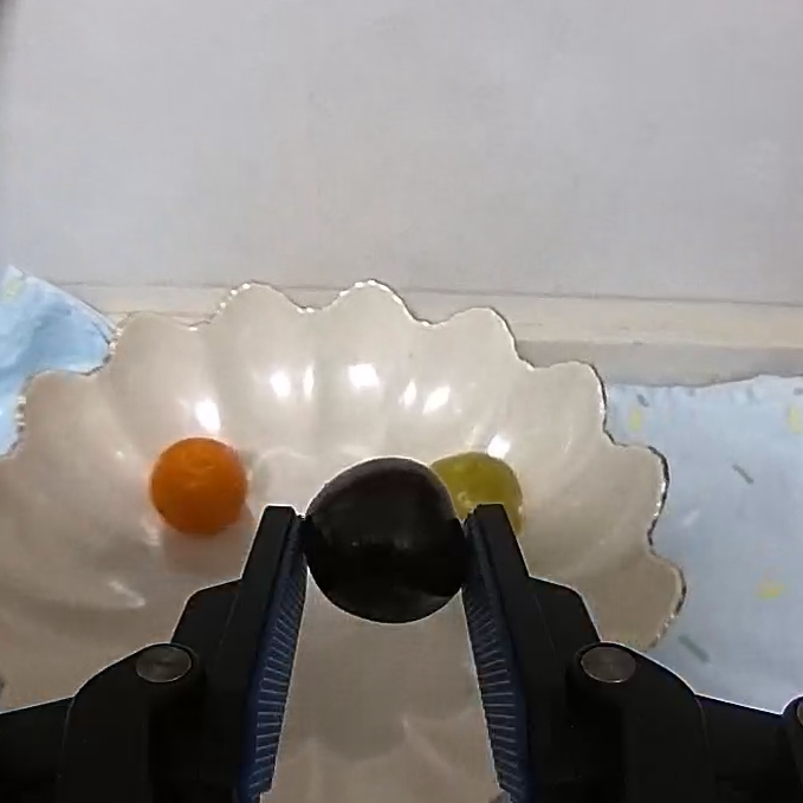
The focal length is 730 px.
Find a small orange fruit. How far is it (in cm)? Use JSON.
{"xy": [198, 484], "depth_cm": 30.8}
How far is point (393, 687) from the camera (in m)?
0.26
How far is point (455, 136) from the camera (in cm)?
34.4
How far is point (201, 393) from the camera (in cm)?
36.3
